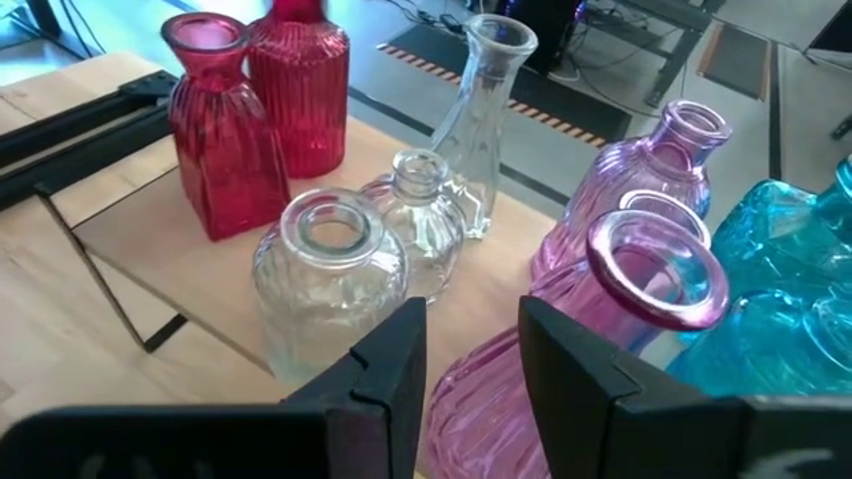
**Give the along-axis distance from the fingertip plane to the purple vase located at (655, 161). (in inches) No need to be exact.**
The purple vase located at (655, 161): 4 in.

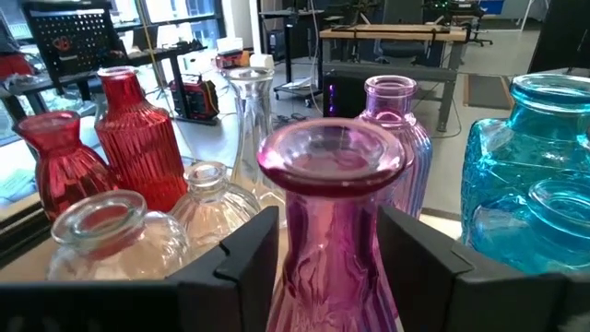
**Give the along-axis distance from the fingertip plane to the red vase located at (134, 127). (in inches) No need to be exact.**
The red vase located at (134, 127): 5 in.

